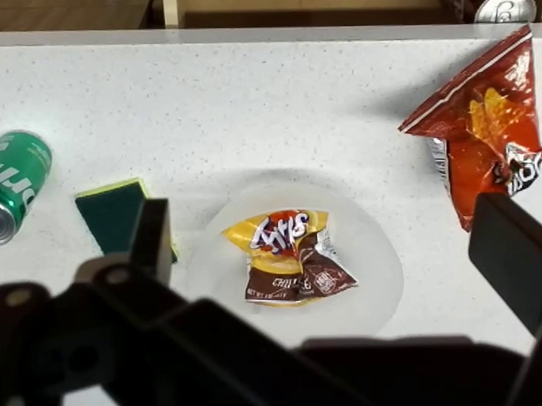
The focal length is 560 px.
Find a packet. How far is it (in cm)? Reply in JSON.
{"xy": [297, 274], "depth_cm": 56.4}
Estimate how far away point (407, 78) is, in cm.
49.3
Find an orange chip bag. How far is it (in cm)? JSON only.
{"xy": [475, 119], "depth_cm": 44.0}
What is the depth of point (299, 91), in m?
0.50
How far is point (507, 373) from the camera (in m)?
0.09
